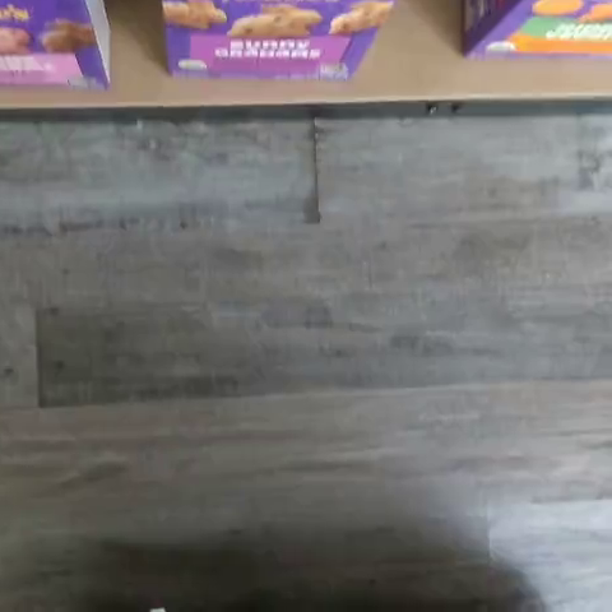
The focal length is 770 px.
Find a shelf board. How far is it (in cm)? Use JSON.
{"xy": [415, 63], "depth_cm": 58.8}
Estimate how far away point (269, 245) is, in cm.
64.5
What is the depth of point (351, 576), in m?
0.632
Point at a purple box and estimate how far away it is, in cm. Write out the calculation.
Position in the image: (219, 38)
Edge pixels: (167, 40), (372, 40)
Size in the image = 372 − 167 = 205 px
Actual size ≈ 13.5 cm
Distance from the camera = focal length × actual size ÷ size in the image = 770 × 13.5 ÷ 205 = 50.7 cm
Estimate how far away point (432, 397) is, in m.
0.641
